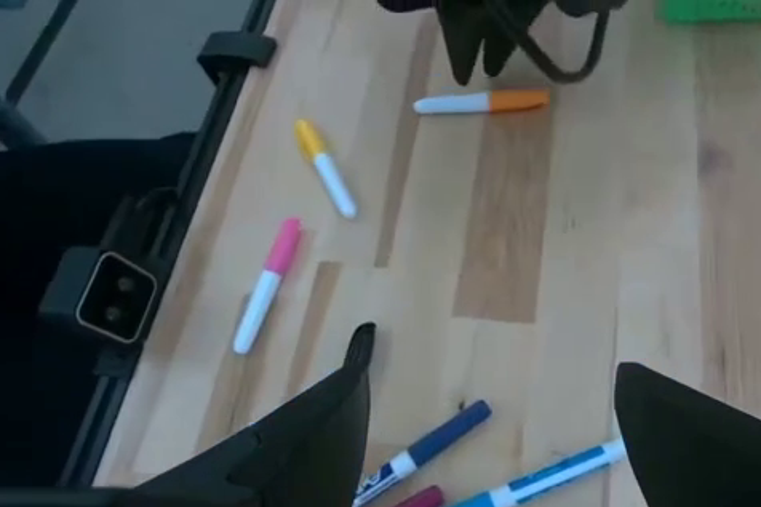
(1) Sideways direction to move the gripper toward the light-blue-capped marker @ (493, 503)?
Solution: Right.
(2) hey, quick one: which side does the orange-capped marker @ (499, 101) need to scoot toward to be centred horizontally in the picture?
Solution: Left.
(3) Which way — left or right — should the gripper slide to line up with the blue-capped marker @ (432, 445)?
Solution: Left.
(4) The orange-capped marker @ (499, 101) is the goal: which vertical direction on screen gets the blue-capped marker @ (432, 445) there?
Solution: Up.
